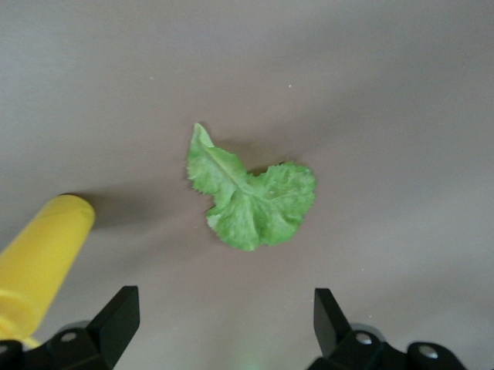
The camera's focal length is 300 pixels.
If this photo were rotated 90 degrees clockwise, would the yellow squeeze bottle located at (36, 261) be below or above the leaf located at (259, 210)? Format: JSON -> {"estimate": "above"}
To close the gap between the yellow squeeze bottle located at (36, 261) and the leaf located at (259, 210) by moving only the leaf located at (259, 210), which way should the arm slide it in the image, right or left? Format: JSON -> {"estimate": "left"}
